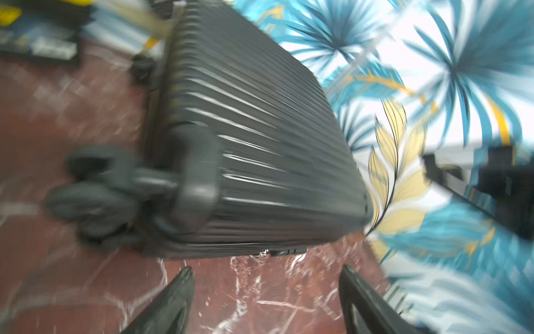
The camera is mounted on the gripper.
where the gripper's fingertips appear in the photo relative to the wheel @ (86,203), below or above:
below
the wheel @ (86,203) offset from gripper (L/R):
11.9 cm left
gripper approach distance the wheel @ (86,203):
3.7 cm
